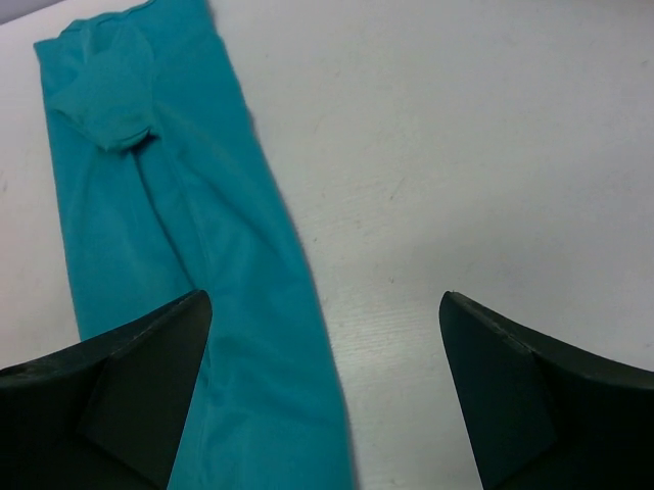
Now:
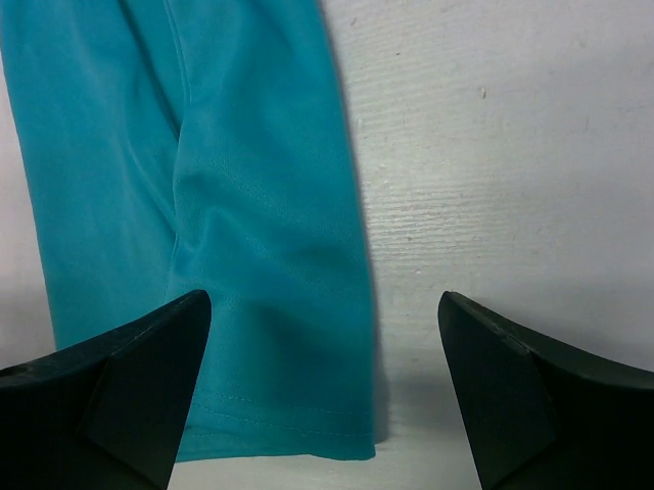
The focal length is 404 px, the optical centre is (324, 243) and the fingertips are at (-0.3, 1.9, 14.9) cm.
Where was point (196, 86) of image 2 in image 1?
[220, 280]
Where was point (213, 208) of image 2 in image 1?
[236, 358]
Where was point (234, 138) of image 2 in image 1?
[248, 312]
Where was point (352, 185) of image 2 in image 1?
[324, 338]
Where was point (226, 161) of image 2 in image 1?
[244, 328]
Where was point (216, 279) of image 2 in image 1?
[241, 405]
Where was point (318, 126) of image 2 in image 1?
[300, 302]
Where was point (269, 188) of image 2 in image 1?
[272, 343]
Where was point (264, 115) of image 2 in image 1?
[266, 297]
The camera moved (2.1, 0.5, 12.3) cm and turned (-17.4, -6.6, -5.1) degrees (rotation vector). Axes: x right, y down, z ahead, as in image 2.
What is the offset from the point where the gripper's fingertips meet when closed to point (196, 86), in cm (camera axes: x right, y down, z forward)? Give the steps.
Same point in image 1: (220, 280)
Lens distortion: small
Corrected for the turn = (220, 280) rotated by (17.4, 6.6, 5.1) degrees = (270, 149)
Disparity in x = 270 - 196 = 74 px
Pixels from centre = 270 - 324 = -54 px
Depth = (focal length · move right - pixels from centre · move ahead) / disparity = (404 · 2.1 - (-54) · 12.3) / 74 = (848.4 - (-664.2)) / 74 = 1512.6 / 74 = 20.4 cm
Right of the camera = (x - centre x) · depth / focal length = (196 - 324) · 20.4 / 404 = -6.5 cm
Down from the camera = (y - centre y) · depth / focal length = (86 - 243) · 20.4 / 404 = -7.9 cm
Offset = (right, down, depth) - fingertips = (-6.5, -7.9, 20.4) - (-0.3, 1.9, 14.9) = (-6.2, -9.8, 5.5) cm
Between the fingers? no
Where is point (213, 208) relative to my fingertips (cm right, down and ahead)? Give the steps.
Same point in image 1: (236, 358)
Lens distortion: small
Corrected for the turn = (236, 358) rotated by (17.4, 6.6, 5.1) degrees = (282, 226)
Disparity in x = 282 - 213 = 69 px
Pixels from centre = 282 - 324 = -42 px
Depth = (focal length · move right - pixels from centre · move ahead) / disparity = (404 · 2.1 - (-42) · 12.3) / 69 = (848.4 - (-516.6)) / 69 = 1365 / 69 = 19.8 cm
Right of the camera = (x - centre x) · depth / focal length = (213 - 324) · 19.8 / 404 = -5.4 cm
Down from the camera = (y - centre y) · depth / focal length = (208 - 243) · 19.8 / 404 = -1.7 cm
Offset = (right, down, depth) - fingertips = (-5.4, -1.7, 19.8) - (-0.3, 1.9, 14.9) = (-5.1, -3.6, 4.9) cm
Between the fingers? no
